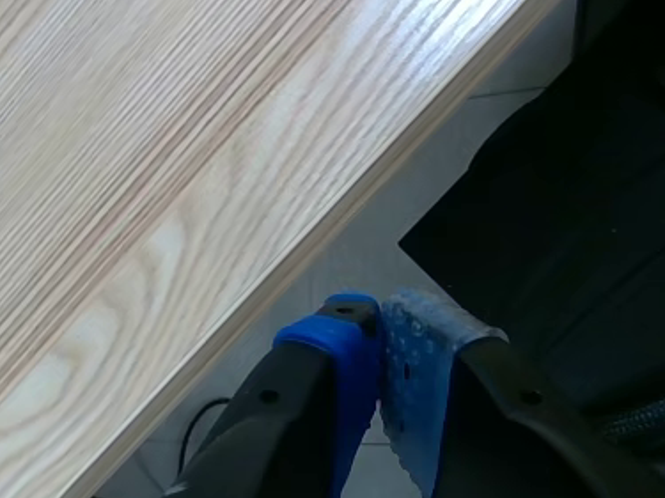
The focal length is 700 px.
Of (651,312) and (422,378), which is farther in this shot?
(651,312)

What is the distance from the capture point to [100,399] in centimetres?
19.5

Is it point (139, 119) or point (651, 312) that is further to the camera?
point (651, 312)

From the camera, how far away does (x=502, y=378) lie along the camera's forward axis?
86 millimetres

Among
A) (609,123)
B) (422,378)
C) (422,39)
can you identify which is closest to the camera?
(422,378)

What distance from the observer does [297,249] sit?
0.184m

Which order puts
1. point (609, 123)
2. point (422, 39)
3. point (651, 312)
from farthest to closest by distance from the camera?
point (609, 123) → point (651, 312) → point (422, 39)

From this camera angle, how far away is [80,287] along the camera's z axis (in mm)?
204

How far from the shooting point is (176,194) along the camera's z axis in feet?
0.651

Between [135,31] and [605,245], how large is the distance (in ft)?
0.865

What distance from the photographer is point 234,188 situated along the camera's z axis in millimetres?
192

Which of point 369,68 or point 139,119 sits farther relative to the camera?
point 139,119

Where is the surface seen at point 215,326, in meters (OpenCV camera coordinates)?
(-0.032, 0.021, 0.187)

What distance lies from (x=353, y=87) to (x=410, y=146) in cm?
2.2

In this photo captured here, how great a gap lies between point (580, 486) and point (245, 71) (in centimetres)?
15.7

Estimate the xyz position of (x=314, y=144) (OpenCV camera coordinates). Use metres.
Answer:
(-0.005, -0.027, 0.187)

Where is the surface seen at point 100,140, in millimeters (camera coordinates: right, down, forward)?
(-70, -32, 211)

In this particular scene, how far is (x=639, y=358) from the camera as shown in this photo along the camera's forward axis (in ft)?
1.151

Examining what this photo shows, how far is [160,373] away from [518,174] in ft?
0.866

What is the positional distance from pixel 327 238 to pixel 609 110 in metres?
0.259

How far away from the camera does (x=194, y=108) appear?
0.662 feet

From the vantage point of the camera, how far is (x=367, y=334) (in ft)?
0.355

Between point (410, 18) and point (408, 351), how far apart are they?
110 mm
